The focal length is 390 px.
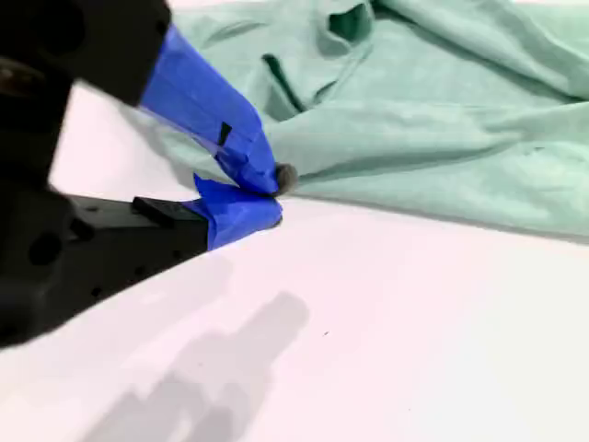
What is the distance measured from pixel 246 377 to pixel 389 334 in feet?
0.206

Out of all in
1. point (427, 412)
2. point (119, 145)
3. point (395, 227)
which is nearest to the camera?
point (427, 412)

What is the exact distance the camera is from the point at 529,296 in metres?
0.164

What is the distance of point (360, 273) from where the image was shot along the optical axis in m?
0.185

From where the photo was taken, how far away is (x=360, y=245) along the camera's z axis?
194 millimetres

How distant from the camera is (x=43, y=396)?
0.586 ft

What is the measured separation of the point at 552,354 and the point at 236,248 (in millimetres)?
146

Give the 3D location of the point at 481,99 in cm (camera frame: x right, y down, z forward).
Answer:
(9.9, -7.4, 23.8)

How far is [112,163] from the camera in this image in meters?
0.265

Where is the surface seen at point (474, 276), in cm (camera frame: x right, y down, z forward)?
(6.9, 3.1, 17.4)

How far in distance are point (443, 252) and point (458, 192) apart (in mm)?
36

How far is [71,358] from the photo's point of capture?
0.187 meters

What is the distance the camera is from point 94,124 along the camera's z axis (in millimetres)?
295

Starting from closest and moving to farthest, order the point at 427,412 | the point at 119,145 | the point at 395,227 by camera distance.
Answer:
the point at 427,412
the point at 395,227
the point at 119,145

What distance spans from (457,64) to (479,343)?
7.61 inches

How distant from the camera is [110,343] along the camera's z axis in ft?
0.616

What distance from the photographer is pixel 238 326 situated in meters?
0.181

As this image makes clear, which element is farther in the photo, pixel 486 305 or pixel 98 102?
pixel 98 102

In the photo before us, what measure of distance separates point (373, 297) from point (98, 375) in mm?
127

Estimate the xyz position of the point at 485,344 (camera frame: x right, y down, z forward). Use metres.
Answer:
(0.066, 0.056, 0.156)

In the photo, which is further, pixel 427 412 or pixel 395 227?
pixel 395 227
